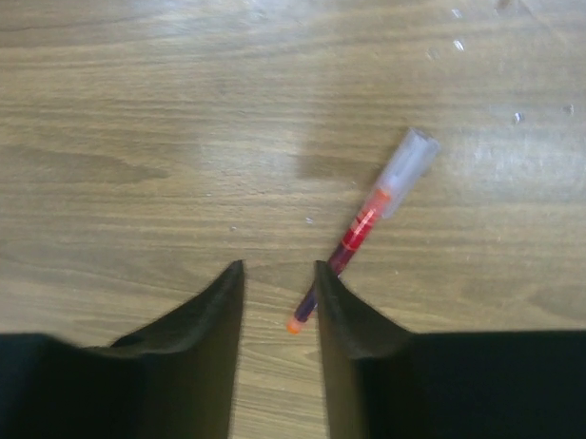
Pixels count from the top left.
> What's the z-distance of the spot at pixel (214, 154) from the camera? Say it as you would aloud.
Nineteen centimetres
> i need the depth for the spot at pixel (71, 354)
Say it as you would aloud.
Four centimetres
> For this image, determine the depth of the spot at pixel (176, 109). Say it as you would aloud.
Eighteen centimetres
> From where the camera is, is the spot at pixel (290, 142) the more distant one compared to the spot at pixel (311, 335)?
No
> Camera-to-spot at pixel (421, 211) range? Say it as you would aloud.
Eighteen centimetres
